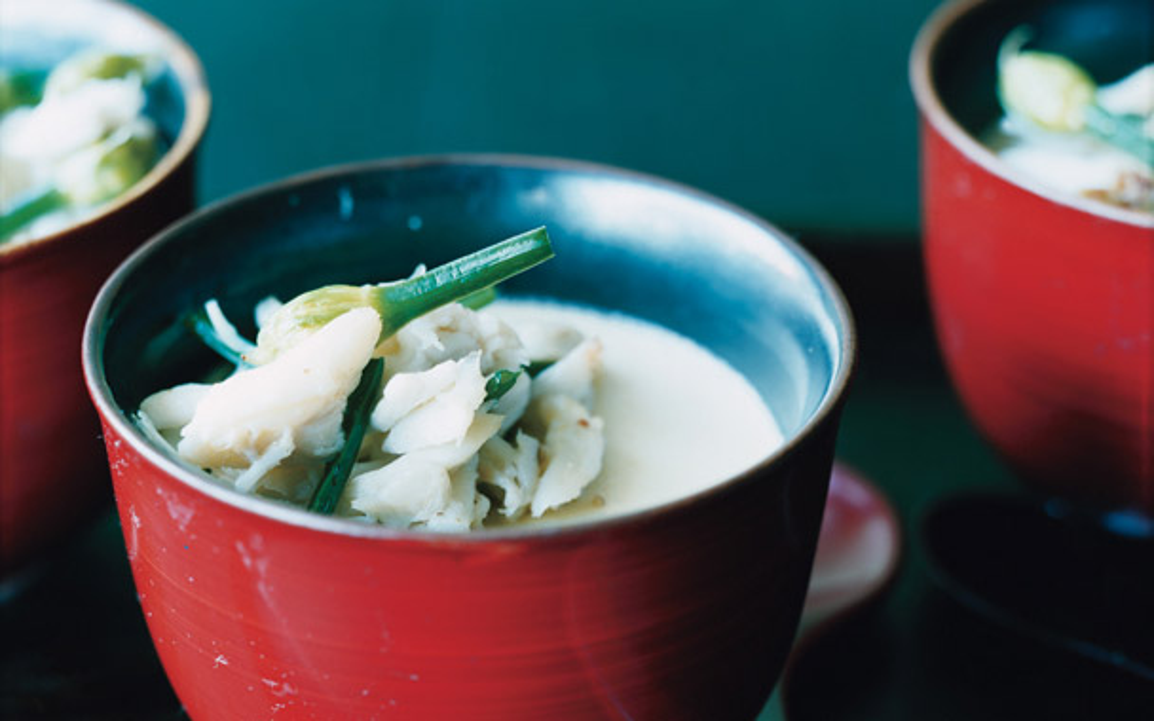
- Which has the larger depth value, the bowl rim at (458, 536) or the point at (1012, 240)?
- Farther: the point at (1012, 240)
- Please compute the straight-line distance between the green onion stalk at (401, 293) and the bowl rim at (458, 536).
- Best guess: 0.05 m.
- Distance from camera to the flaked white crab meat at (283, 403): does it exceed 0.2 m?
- Yes.
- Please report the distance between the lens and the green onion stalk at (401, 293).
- Depth: 0.34 m.
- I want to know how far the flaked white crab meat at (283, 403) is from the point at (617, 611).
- Best guess: 0.05 m.
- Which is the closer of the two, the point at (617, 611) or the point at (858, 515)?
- Should be the point at (617, 611).
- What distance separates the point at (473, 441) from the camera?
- It's 0.34 m away.
